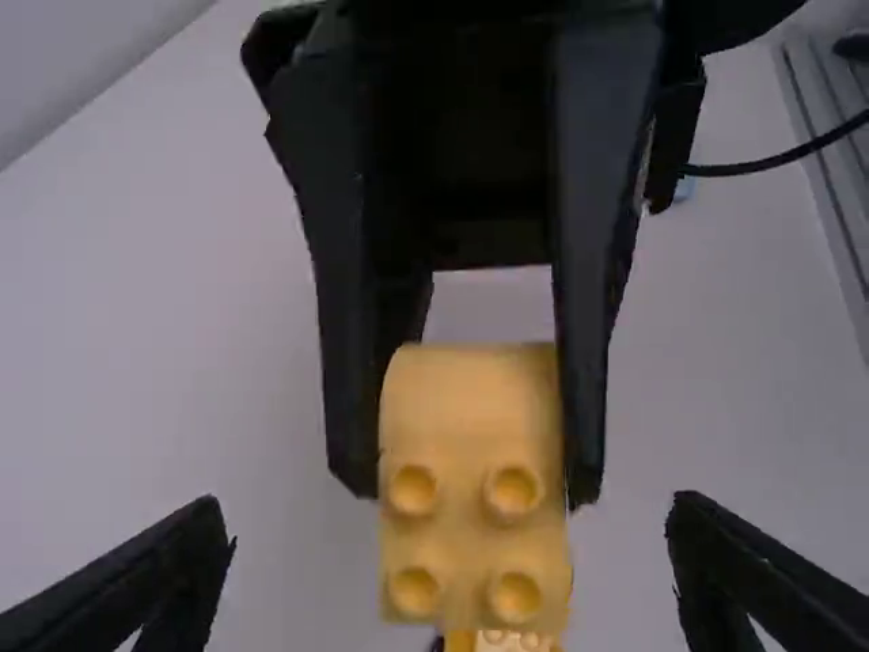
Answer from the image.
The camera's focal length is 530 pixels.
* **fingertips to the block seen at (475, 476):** 0.7 inches.
